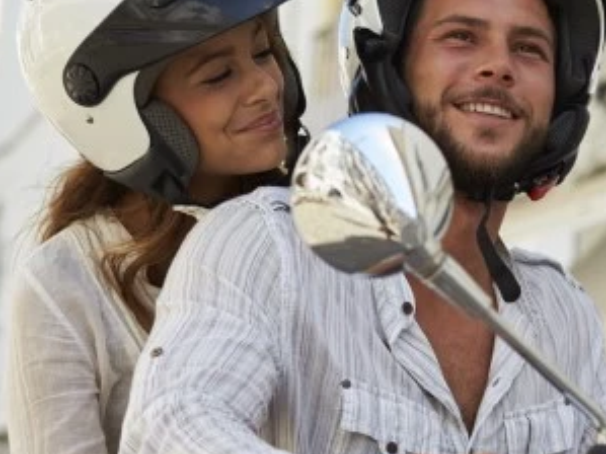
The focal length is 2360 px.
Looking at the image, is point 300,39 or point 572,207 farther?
point 300,39

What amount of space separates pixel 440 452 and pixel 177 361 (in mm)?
269

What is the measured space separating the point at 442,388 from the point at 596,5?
458mm

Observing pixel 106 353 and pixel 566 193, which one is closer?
pixel 106 353

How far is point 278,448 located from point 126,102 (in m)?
1.03

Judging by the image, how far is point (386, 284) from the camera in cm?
207

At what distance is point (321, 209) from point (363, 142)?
0.17 ft

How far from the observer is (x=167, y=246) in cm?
282

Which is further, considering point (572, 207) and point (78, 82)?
point (572, 207)

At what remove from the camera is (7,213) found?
20449mm

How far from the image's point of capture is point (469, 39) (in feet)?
7.20

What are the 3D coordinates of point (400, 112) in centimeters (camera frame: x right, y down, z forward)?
(9, -11, 220)

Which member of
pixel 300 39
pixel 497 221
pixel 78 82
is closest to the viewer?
pixel 497 221

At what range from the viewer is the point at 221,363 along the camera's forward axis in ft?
6.09

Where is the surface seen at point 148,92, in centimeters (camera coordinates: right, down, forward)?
(-18, -16, 281)

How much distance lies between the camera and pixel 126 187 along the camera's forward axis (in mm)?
3041

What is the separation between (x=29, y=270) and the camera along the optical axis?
2.74 meters

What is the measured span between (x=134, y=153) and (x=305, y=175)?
130cm

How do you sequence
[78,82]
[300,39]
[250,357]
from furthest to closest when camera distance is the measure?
1. [300,39]
2. [78,82]
3. [250,357]

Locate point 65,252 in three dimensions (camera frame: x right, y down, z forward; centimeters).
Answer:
(-28, 3, 278)

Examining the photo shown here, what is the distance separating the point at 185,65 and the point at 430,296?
0.77 metres

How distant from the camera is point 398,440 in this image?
1.98 metres

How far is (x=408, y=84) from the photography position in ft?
7.29
